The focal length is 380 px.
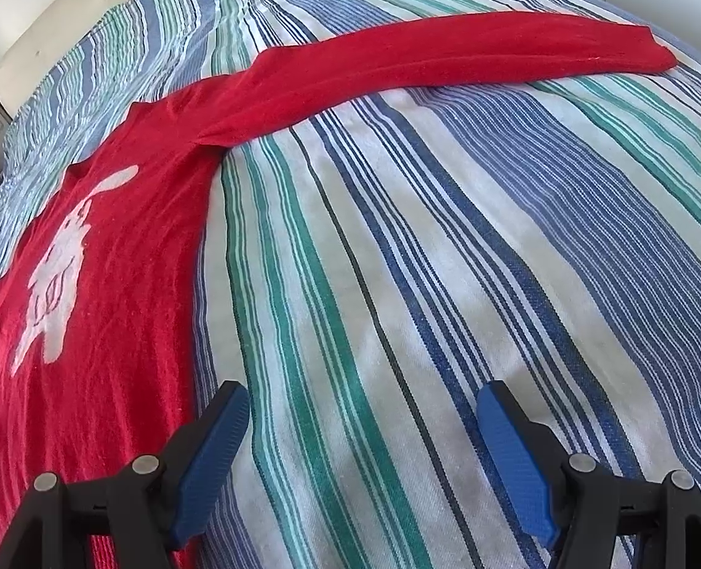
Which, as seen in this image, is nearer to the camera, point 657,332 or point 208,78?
point 657,332

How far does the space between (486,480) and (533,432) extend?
3.0cm

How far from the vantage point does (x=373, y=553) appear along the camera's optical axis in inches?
3.88

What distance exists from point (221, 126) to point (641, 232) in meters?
0.277

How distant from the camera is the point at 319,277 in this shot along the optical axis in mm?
161

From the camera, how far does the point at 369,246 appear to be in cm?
16.0

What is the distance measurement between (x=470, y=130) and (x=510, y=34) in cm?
9.9

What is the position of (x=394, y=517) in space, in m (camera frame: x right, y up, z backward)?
(0.013, -0.074, -0.103)

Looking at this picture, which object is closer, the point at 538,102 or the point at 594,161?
the point at 594,161

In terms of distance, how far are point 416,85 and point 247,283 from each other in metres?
0.153

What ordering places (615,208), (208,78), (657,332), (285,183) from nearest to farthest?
(657,332) → (615,208) → (285,183) → (208,78)

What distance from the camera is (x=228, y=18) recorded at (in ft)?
1.883

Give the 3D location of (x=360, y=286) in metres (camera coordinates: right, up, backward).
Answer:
(0.004, -0.001, -0.152)

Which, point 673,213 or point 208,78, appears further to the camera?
point 208,78

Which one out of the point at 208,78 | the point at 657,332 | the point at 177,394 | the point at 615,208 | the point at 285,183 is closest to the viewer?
the point at 657,332

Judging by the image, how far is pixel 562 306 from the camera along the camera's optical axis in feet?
0.377

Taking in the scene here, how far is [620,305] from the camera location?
10.5 cm

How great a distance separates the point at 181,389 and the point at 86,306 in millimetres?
129

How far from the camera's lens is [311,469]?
120 mm

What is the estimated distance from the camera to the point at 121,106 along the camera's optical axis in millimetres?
504

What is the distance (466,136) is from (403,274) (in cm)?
8.2

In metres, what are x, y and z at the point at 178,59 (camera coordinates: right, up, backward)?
(-0.308, 0.397, -0.533)

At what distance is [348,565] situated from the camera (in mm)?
98
